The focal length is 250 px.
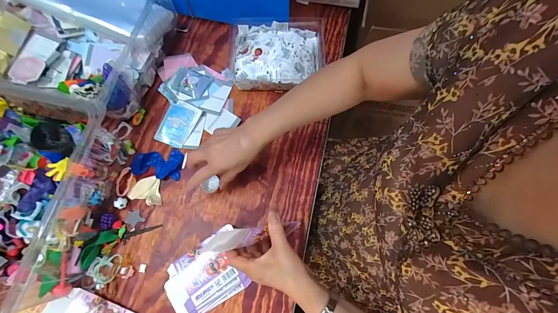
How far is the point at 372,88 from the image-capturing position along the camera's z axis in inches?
14.75

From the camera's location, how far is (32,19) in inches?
20.76

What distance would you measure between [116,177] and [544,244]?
61.4 centimetres

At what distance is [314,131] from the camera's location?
1.766 feet

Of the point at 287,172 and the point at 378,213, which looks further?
the point at 287,172

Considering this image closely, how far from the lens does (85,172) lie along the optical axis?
0.456 m

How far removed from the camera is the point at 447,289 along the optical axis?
0.673 feet

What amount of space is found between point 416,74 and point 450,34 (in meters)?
0.052

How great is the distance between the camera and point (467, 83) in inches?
8.34

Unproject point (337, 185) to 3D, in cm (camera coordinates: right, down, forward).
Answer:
(11.9, 5.9, 51.5)

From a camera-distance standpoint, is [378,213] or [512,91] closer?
[512,91]

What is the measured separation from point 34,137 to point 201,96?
11.75 inches

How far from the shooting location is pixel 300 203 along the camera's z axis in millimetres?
497

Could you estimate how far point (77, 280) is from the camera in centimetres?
45.4

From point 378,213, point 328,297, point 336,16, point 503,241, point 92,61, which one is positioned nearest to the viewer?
point 503,241

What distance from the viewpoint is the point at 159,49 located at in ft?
1.931

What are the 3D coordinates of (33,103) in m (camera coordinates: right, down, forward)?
(-0.422, -0.090, 0.435)

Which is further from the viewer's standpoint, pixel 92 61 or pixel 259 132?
pixel 92 61

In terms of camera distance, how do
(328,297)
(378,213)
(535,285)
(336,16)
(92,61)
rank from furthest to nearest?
(336,16) → (92,61) → (328,297) → (378,213) → (535,285)

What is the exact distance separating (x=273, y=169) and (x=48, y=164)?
0.397 meters

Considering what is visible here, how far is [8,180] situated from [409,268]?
23.98 inches

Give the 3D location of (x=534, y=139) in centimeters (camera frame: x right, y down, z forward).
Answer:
(16.9, -1.1, 16.8)

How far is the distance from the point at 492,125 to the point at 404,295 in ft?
0.559
